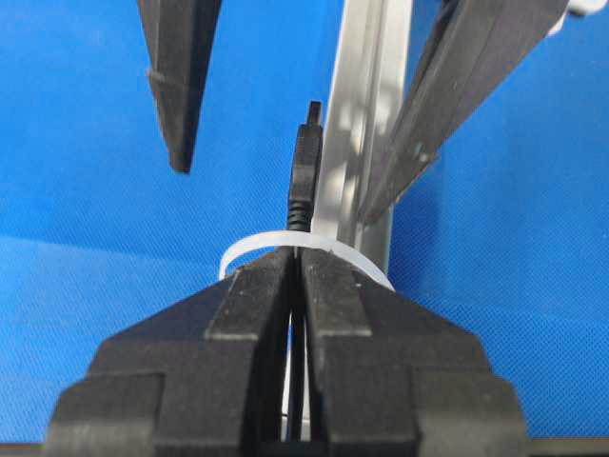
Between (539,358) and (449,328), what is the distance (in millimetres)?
157

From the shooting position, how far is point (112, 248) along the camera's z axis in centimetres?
25.0

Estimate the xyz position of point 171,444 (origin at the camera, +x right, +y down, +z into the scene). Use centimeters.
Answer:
(-1.4, 2.2, 6.6)

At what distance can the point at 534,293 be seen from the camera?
0.240m

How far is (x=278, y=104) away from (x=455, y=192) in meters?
0.089

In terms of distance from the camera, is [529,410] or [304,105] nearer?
[529,410]

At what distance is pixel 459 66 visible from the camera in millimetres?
111

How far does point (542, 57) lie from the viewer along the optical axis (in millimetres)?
296

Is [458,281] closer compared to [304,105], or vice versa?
[458,281]

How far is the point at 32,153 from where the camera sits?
27.1cm

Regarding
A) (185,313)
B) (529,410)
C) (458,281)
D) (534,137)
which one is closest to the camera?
(185,313)

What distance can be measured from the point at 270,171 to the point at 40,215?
0.098m

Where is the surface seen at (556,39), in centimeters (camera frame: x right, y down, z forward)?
(12.4, -9.6, 30.0)

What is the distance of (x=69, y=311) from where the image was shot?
23.7 centimetres

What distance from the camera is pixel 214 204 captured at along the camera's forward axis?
25.9 cm

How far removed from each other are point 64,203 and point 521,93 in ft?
0.688

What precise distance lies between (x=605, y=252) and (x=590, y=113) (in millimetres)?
71

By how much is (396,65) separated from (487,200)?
0.068 m

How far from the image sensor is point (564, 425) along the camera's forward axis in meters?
0.217

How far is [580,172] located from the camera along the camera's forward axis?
0.873ft

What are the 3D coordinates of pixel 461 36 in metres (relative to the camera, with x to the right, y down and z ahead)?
(0.028, -0.035, 0.108)

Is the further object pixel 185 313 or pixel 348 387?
pixel 185 313

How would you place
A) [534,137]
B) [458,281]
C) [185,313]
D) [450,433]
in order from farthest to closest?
[534,137]
[458,281]
[185,313]
[450,433]
